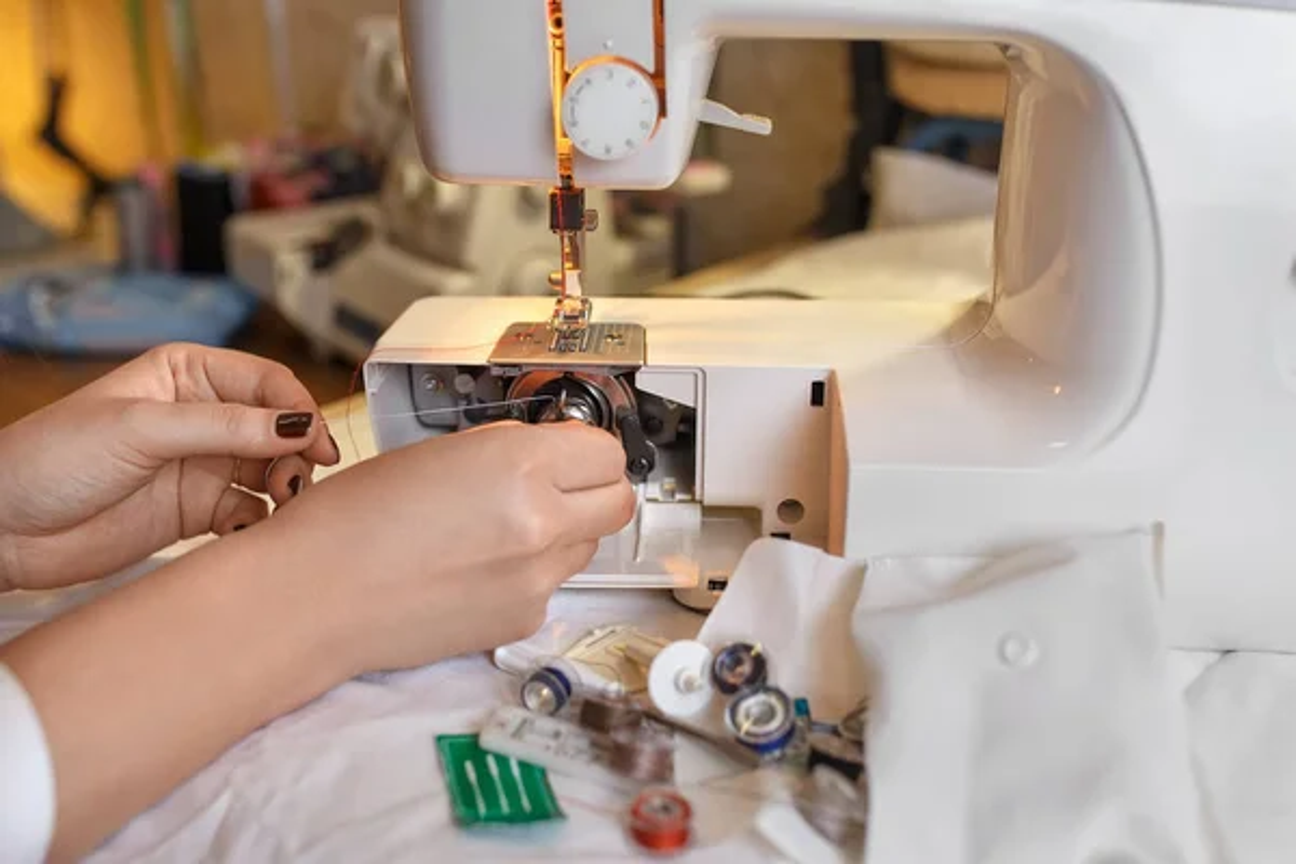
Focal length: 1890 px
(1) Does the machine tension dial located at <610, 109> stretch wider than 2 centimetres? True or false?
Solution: True
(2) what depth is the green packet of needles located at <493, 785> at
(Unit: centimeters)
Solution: Roughly 55.1 centimetres
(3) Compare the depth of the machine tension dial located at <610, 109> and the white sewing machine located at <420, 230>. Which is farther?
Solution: The white sewing machine
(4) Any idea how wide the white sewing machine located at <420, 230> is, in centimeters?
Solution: Roughly 36.8 centimetres
